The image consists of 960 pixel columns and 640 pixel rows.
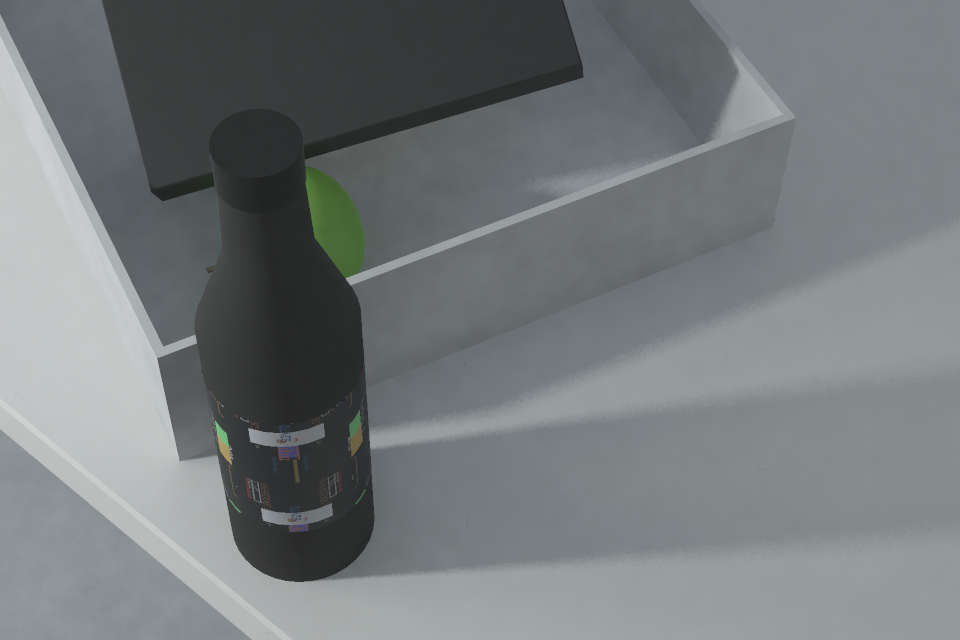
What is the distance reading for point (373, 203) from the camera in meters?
0.868

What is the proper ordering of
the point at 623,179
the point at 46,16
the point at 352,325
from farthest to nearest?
the point at 46,16
the point at 623,179
the point at 352,325

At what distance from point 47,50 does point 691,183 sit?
0.346 m

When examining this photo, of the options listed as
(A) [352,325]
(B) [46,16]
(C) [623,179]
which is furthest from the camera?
(B) [46,16]

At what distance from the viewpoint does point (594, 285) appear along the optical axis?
0.831m

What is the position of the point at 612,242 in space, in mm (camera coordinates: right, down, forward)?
(59, -35, 812)

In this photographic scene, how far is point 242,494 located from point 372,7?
0.231 meters

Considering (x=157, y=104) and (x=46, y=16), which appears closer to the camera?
(x=157, y=104)

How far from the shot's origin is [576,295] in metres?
0.830

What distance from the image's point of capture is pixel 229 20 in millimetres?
806

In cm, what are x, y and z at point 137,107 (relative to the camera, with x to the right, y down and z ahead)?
(-15.1, -9.4, 80.4)

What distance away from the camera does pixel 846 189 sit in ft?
2.891

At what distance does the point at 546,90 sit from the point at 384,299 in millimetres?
199

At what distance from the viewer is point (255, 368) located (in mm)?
633

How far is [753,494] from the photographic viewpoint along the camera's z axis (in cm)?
77.5

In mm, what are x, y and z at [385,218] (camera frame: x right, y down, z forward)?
(-45, -48, 862)

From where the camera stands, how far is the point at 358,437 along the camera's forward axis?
0.693 metres

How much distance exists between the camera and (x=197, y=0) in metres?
0.809

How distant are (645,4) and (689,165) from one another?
13.4 centimetres

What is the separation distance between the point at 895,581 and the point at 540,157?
272mm

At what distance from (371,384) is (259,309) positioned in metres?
0.191

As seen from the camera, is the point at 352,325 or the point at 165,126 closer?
the point at 352,325
